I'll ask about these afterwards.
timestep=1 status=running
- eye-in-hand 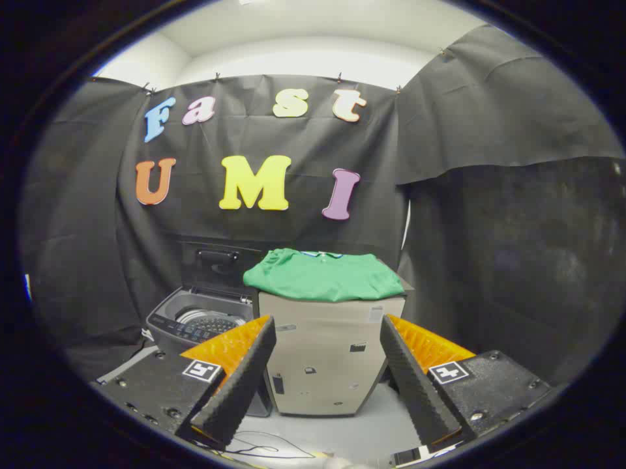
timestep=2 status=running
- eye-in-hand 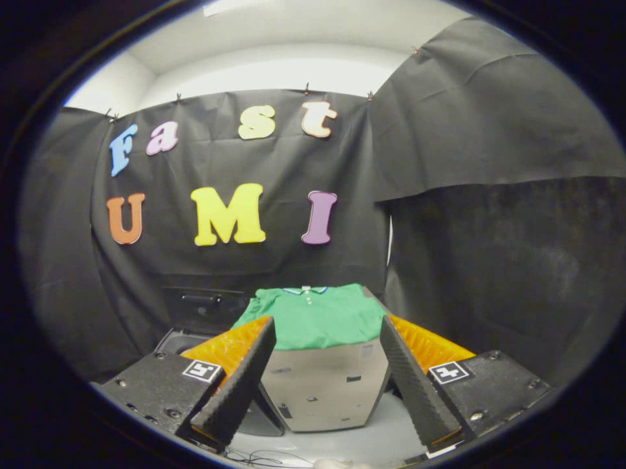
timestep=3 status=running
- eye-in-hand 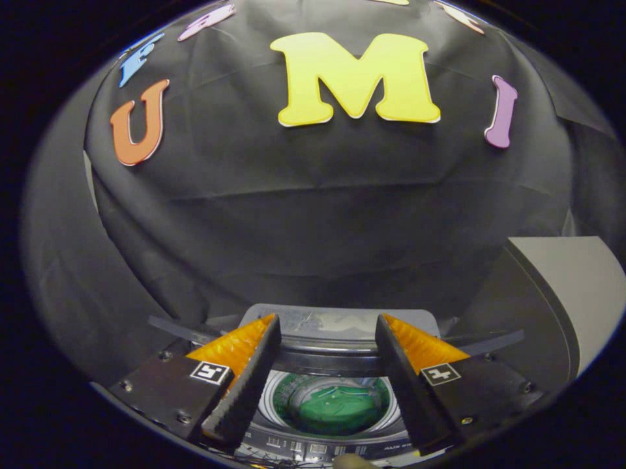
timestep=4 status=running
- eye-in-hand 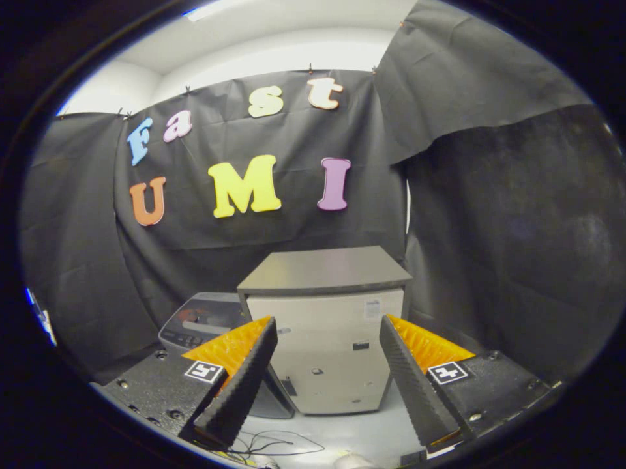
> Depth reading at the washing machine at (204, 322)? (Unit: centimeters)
61.2
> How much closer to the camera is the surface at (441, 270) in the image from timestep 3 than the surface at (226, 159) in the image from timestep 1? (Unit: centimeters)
33.1
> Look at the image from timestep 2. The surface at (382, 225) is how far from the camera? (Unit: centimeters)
98.1
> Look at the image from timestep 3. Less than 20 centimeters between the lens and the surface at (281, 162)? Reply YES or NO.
NO
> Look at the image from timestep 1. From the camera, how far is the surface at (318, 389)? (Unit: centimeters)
49.0
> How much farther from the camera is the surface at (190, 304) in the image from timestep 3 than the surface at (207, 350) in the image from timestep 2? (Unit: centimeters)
74.2
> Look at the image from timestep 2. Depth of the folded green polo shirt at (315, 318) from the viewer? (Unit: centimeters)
49.0
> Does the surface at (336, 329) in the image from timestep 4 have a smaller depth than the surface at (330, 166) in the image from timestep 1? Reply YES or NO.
YES
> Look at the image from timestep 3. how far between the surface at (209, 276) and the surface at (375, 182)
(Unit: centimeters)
68.5
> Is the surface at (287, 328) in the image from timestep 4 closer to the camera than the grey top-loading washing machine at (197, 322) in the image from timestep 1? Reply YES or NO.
YES
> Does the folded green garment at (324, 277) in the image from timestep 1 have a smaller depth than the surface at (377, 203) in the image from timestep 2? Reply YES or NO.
YES
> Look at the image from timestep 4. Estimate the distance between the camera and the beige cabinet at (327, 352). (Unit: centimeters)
43.6
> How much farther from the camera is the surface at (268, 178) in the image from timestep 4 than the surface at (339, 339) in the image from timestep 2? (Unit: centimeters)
58.0
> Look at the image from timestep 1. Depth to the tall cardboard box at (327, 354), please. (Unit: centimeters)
45.9
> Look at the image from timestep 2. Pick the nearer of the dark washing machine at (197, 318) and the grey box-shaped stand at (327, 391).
grey box-shaped stand
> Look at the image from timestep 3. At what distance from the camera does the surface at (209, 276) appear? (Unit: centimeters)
72.3
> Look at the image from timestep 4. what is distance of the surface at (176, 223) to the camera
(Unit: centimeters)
101.0
